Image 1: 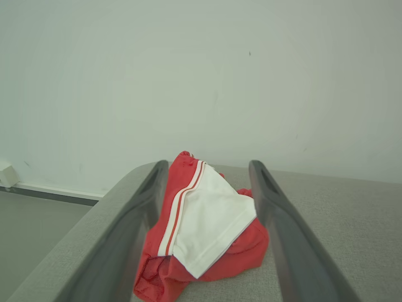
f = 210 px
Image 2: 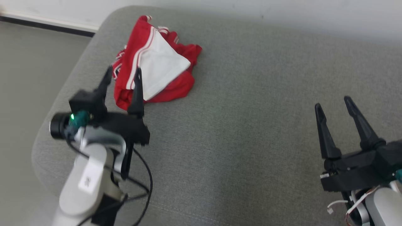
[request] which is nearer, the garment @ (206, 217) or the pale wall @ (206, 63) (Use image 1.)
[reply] garment
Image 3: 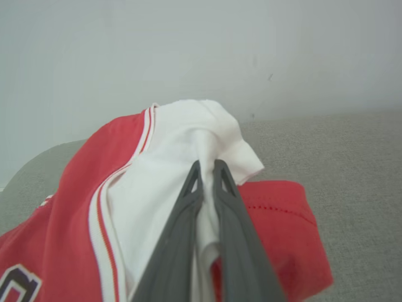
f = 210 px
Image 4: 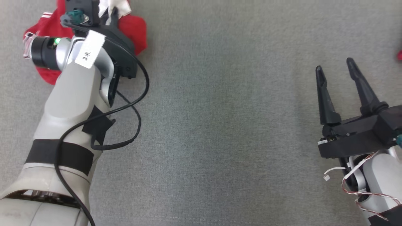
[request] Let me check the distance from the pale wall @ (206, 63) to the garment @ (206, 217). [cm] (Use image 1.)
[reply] 39.7
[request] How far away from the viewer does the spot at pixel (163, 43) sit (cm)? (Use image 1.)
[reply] 51.5
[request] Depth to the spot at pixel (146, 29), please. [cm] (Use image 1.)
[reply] 50.9
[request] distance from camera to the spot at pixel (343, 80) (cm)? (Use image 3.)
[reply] 40.1
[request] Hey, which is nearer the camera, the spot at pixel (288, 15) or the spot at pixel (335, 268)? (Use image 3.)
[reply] spot at pixel (335, 268)
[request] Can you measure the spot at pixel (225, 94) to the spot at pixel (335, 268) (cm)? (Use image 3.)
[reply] 33.8
